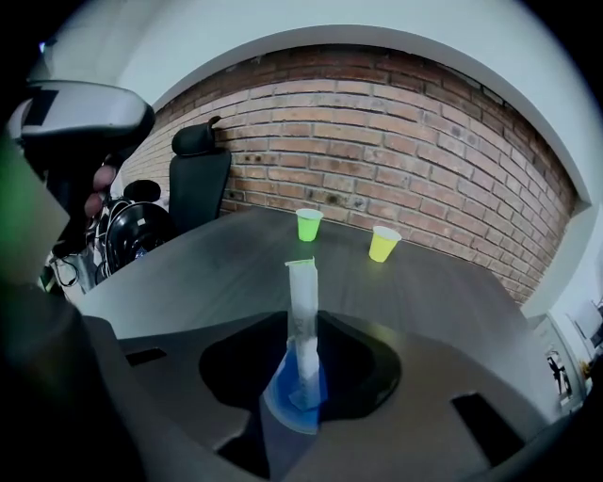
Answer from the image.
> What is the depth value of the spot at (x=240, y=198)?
about 0.628 m
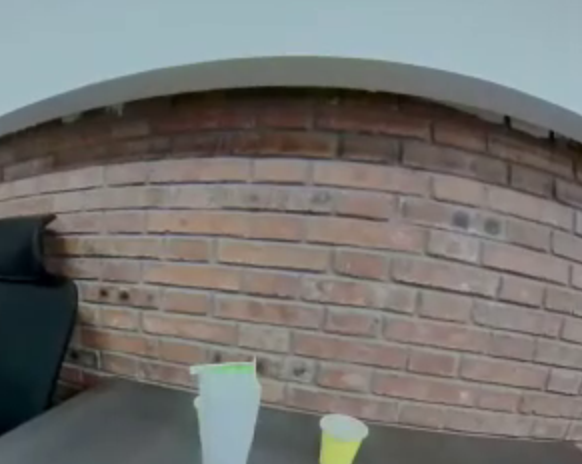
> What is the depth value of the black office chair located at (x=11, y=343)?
about 0.457 m
